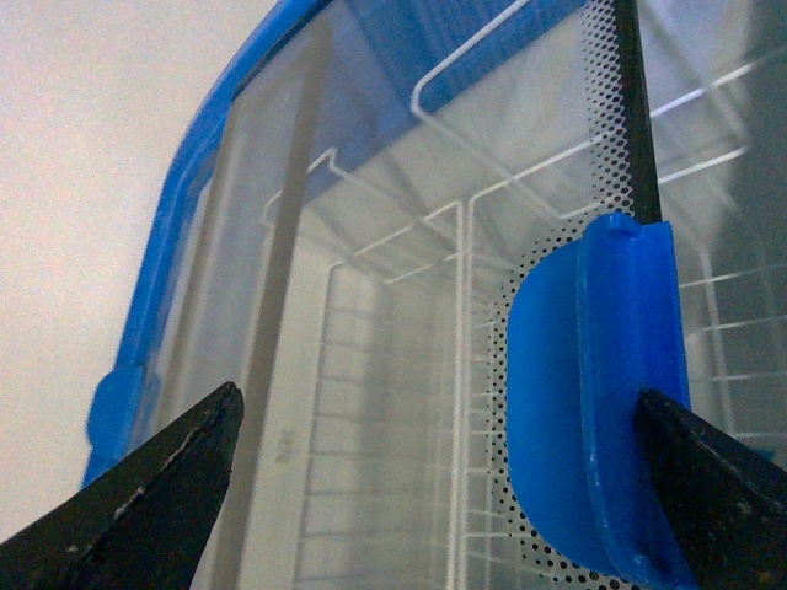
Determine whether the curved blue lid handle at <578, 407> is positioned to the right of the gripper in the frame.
Yes.

